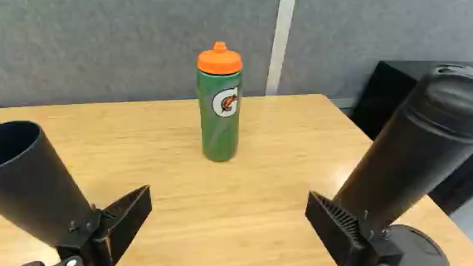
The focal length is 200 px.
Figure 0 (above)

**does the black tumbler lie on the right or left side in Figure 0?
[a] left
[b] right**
[b] right

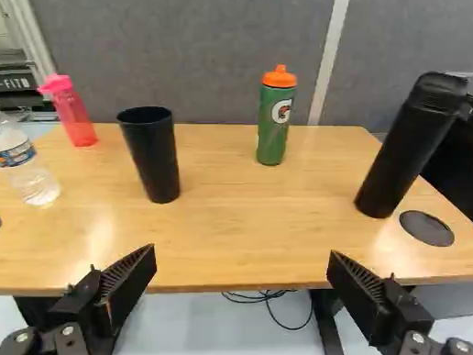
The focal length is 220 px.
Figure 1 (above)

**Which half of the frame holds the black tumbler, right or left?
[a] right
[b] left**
[b] left

